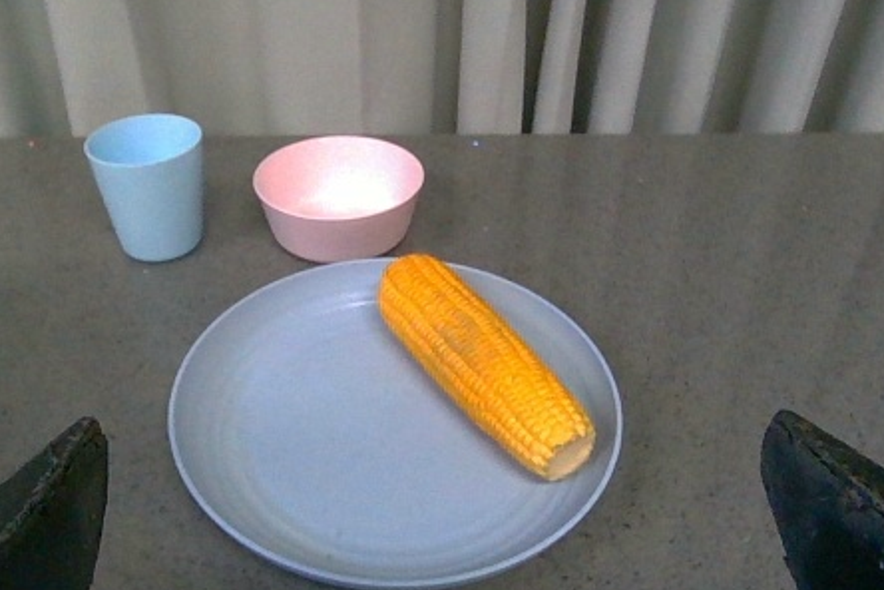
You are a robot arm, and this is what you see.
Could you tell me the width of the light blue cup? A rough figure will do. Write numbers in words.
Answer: sixty-seven millimetres
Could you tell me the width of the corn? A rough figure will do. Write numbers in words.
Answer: forty-six millimetres
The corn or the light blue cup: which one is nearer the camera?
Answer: the corn
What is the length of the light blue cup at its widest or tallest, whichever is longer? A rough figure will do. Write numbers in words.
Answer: one hundred five millimetres
